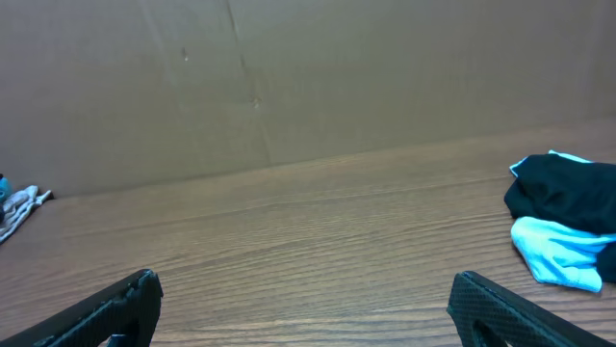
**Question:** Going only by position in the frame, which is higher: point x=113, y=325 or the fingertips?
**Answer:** The fingertips

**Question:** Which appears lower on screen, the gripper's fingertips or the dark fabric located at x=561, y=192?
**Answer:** The gripper's fingertips

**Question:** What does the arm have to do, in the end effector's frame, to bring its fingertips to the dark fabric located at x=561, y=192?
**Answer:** 11.0 inches to the right; 3.5 inches down; 9.0 inches forward

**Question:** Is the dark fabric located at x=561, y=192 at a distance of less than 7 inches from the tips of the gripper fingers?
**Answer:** No

